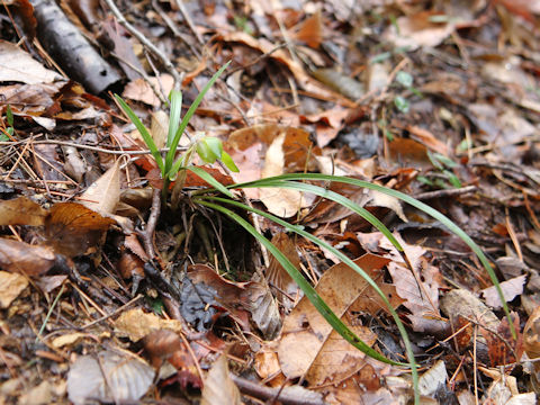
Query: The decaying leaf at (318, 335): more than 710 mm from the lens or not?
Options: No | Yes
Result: No
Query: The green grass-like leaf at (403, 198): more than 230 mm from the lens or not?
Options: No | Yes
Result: Yes
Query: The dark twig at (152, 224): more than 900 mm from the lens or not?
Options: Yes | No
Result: No
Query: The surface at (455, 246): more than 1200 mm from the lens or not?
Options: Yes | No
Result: No
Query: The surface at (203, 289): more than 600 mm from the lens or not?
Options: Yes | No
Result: No
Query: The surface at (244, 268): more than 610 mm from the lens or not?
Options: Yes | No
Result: No
